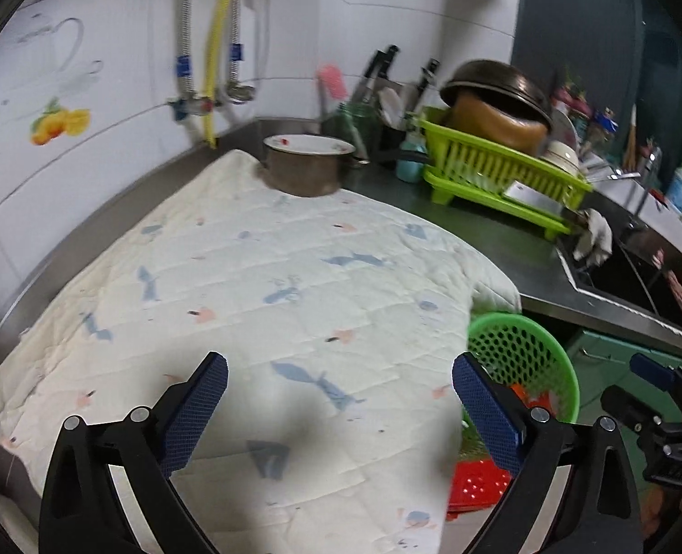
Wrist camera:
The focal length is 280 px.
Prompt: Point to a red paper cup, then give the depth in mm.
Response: There isn't a red paper cup in this view.

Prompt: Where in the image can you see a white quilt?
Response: (269, 300)

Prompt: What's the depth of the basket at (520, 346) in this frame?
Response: around 464 millimetres

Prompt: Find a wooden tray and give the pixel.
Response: This photo doesn't show any wooden tray.

